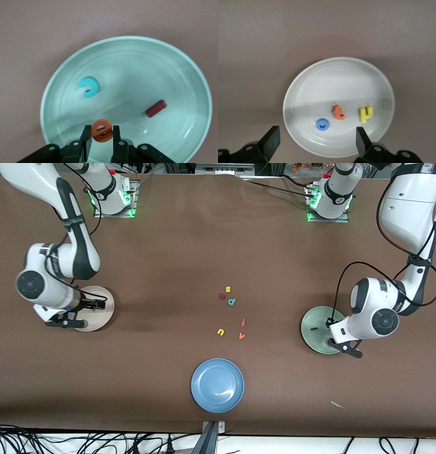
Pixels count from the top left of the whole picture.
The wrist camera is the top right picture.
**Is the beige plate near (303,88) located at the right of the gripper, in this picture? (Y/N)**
N

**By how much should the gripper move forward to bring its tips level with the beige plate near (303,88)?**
Around 0.08 meters forward.

